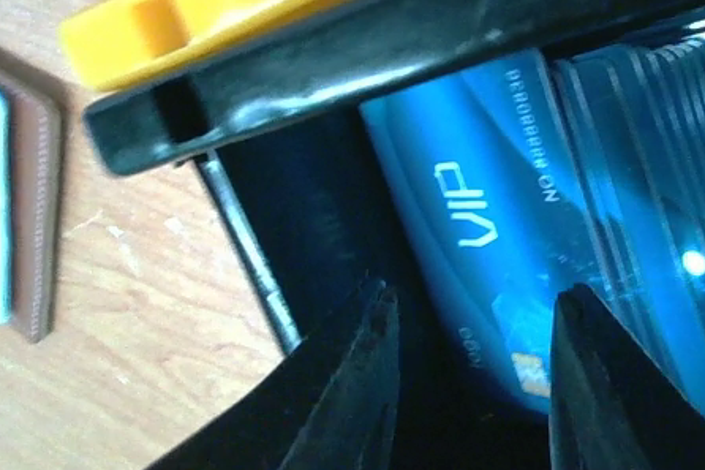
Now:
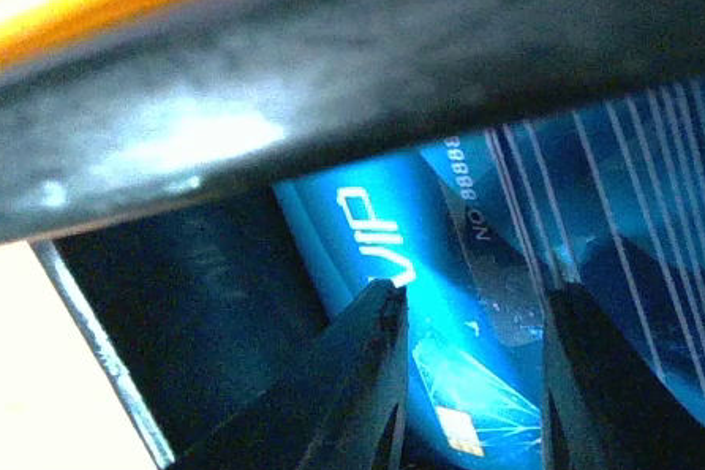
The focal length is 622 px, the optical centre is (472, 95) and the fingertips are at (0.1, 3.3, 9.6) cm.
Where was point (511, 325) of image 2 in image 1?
[574, 274]
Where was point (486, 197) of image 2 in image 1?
[554, 165]
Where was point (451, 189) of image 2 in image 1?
[526, 159]
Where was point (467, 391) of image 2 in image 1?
[537, 337]
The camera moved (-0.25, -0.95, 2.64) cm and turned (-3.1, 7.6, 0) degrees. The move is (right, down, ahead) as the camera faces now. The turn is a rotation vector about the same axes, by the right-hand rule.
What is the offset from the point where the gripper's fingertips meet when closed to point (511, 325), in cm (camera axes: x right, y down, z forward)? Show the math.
In image 1: (574, 274)
Lens distortion: small
Corrected for the turn = (574, 274) rotated by (3.1, -7.6, 0) degrees = (490, 236)
Parallax in y = 236 − 325 = -89 px
Pixels from centre = 236 − 95 = 141 px
Depth = (focal length × move down − pixels from centre × move ahead) ÷ parallax = (622 × (-0.95) − 141 × 2.64) ÷ (-89) = (-590.9 − 372.24) ÷ (-89) = -963.14 ÷ (-89) = 10.8 cm
Right of the camera = (x − centre x) × depth ÷ focal length = (511 − 472) × 10.8 ÷ 622 = 0.7 cm
Down from the camera = (y − centre y) × depth ÷ focal length = (325 − 95) × 10.8 ÷ 622 = 4.0 cm
From the fingertips = (right, down, depth) − fingertips = (0.7, 4.0, 10.8) − (0.1, 3.3, 9.6) = (0.6, 0.7, 1.2) cm
Between the fingers? maybe
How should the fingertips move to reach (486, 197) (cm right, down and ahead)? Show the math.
In image 1: (554, 165)
Lens distortion: small
Corrected for the turn = (554, 165) rotated by (3.1, -7.6, 0) degrees = (471, 131)
Parallax in y = 131 − 197 = -66 px
Pixels from centre = 131 − 95 = 36 px
Depth = (focal length × move down − pixels from centre × move ahead) ÷ parallax = (622 × (-0.95) − 36 × 2.64) ÷ (-66) = (-590.9 − 95.04) ÷ (-66) = -685.94 ÷ (-66) = 10.4 cm
Right of the camera = (x − centre x) × depth ÷ focal length = (486 − 472) × 10.4 ÷ 622 = 0.2 cm
Down from the camera = (y − centre y) × depth ÷ focal length = (197 − 95) × 10.4 ÷ 622 = 1.7 cm
From the fingertips = (right, down, depth) − fingertips = (0.2, 1.7, 10.4) − (0.1, 3.3, 9.6) = (0.1, -1.6, 0.8) cm
Between the fingers? maybe
